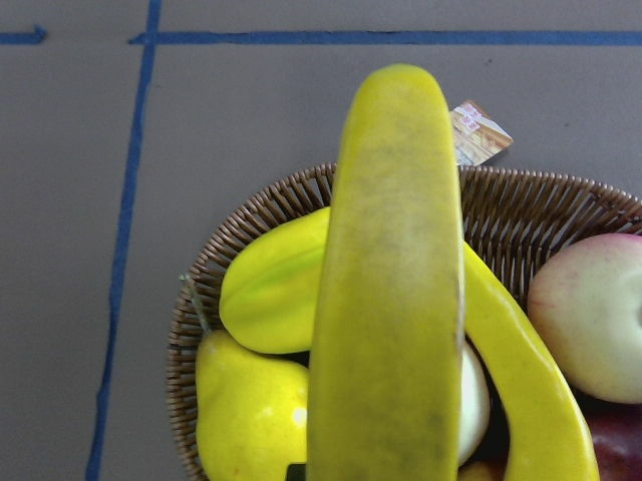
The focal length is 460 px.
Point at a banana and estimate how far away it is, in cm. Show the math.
Pixel: (384, 361)
Endpoints: (322, 271), (462, 276)
Span in the image = √((462 − 322)² + (276 − 271)²) = 140 px
Actual span ≈ 2.4 cm
Depth = focal length × actual span ÷ span in the image = 460 × 2.4 ÷ 140 = 7.9 cm
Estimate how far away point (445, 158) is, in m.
0.089
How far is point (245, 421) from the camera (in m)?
0.203
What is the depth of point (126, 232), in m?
0.313
